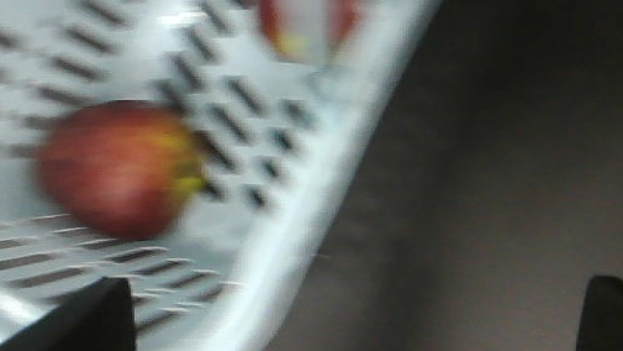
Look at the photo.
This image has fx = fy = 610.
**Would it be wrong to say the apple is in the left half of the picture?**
No.

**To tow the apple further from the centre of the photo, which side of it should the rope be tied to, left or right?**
Left.

